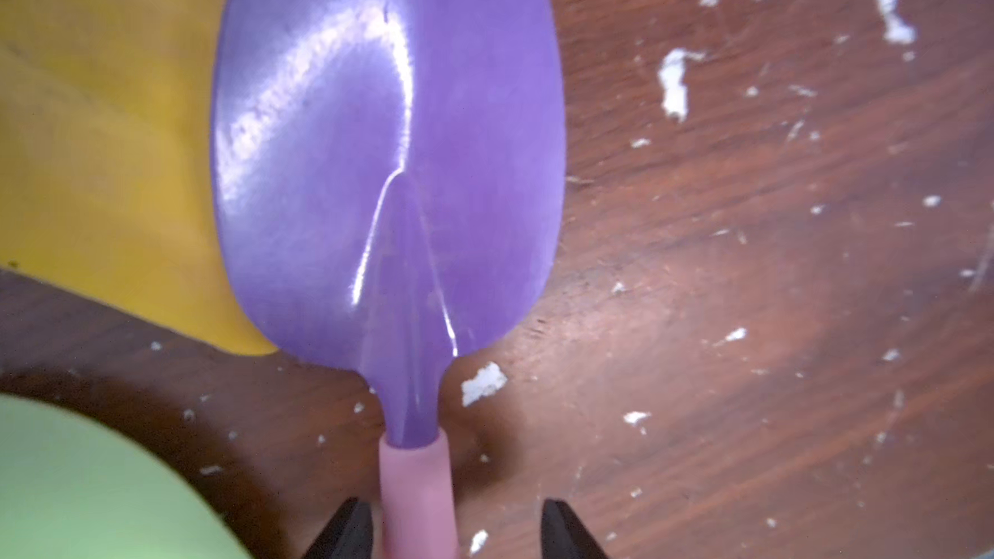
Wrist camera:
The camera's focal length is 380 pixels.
**Question:** Ignoring left-right and up-down, how far ahead of the fingers along the tool axis is the yellow scoop (millimeters)? Return JSON.
**Answer:** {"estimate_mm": 16}

**Question:** From the fingertips, how far forward (along the gripper axis) is the purple trowel at [390, 158] (millimeters)? Return JSON.
**Answer:** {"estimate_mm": 13}

**Question:** Please report the distance between the fingertips and the matte pink handle. Use millimeters. Return JSON.
**Answer:** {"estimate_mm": 11}

**Question:** how much to nudge the hand left or right for the lime-green trowel at [25, 498]
Use millimeters. Return JSON. Positive means right.
**Answer:** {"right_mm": -102}

**Question:** On which side, left or right, of the fingers is the yellow scoop? Return JSON.
**Answer:** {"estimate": "left"}

**Question:** Give me the range from the camera to the lime-green trowel at [25, 498]. Use millimeters. Return JSON.
**Answer:** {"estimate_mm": 90}

